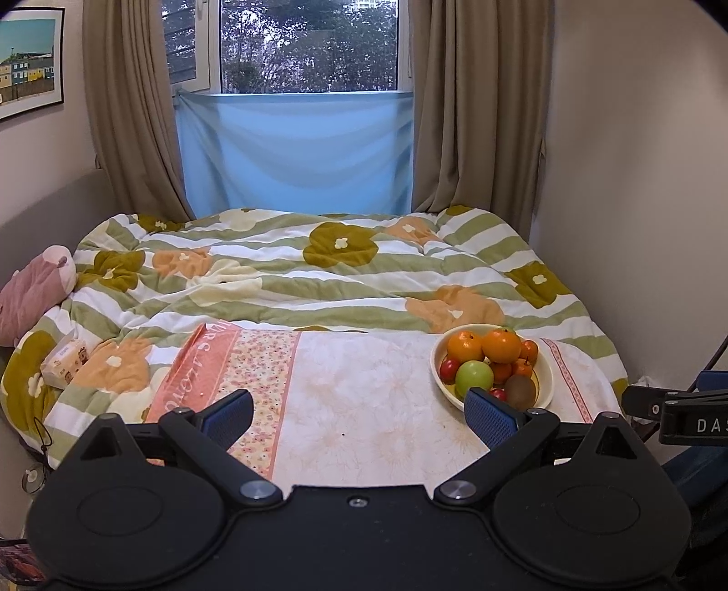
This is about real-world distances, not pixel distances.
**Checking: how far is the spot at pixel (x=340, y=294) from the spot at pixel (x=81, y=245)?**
41.6 inches.

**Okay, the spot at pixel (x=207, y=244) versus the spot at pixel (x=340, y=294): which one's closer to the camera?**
The spot at pixel (x=340, y=294).

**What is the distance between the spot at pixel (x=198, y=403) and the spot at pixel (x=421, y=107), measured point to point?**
52.5 inches.

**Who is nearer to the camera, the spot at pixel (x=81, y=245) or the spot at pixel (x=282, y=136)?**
The spot at pixel (x=81, y=245).

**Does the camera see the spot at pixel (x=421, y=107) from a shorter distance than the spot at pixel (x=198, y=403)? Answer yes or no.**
No.

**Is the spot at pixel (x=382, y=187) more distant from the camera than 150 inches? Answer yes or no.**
No.

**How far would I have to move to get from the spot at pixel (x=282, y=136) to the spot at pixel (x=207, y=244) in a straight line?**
25.4 inches.

